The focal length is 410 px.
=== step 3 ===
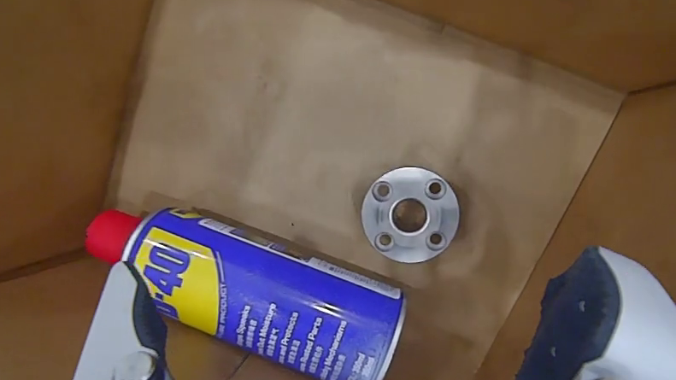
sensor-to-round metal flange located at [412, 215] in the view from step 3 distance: 244 mm
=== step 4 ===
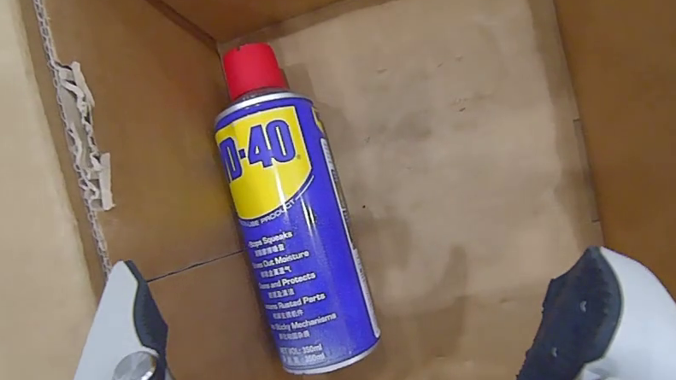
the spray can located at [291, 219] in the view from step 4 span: 194 mm
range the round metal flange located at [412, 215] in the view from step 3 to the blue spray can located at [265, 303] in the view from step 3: 99 mm
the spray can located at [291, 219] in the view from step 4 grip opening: 62 mm
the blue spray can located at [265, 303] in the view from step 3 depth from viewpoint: 216 mm
